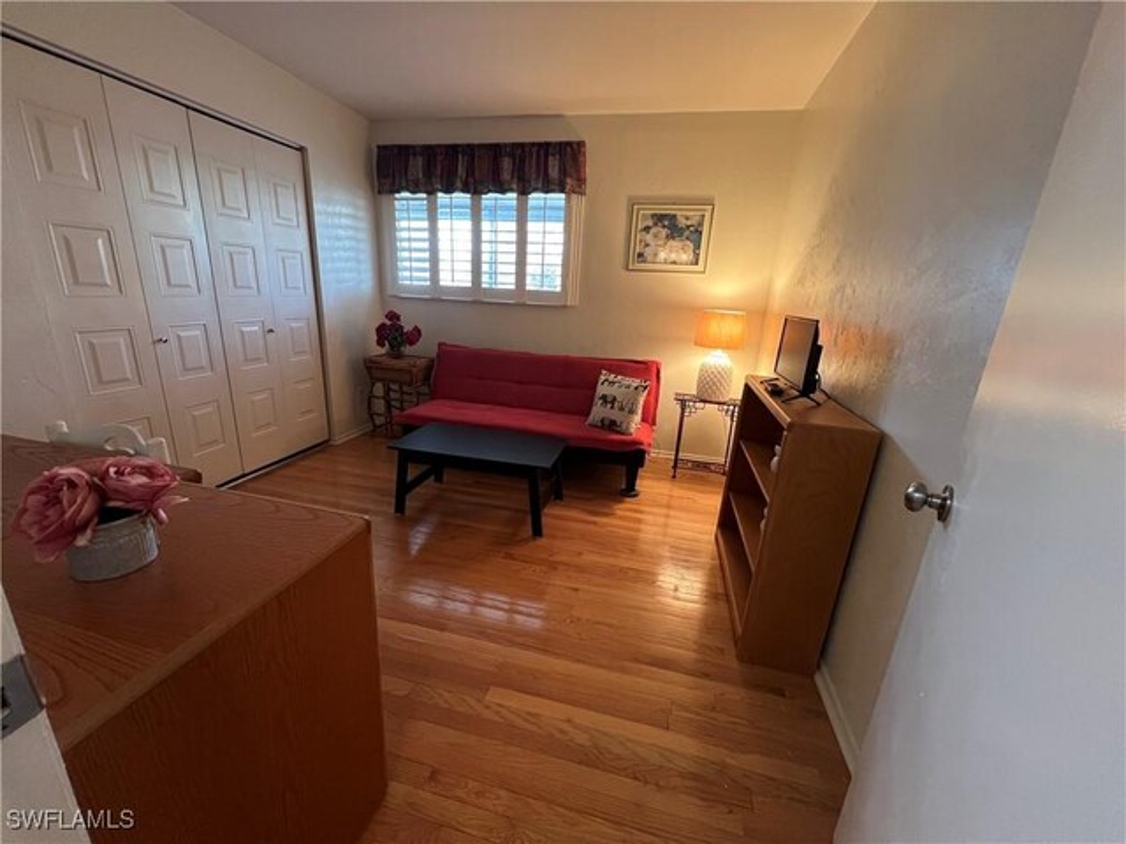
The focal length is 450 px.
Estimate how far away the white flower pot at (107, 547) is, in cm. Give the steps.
Edges: (66, 561), (158, 536)
Real size ≈ 15.5 cm
Size in pixels = sqrt((158 - 66)^2 + (561 - 536)^2) = 95 px
Depth = focal length * real size / size in pixels = 450 * 15.5 / 95 = 73.4 cm
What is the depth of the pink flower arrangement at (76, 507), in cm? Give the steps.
Edges: (14, 528), (177, 474)
Real size ≈ 25.4 cm
Size in pixels = sqrt((177 - 14)^2 + (528 - 474)^2) = 172 px
Depth = focal length * real size / size in pixels = 450 * 25.4 / 172 = 66.5 cm
